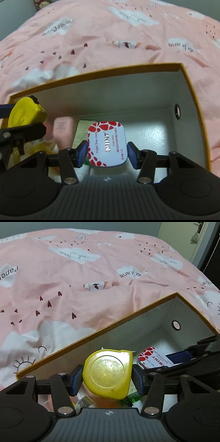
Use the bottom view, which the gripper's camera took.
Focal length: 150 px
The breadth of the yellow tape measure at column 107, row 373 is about 1.7 inches.
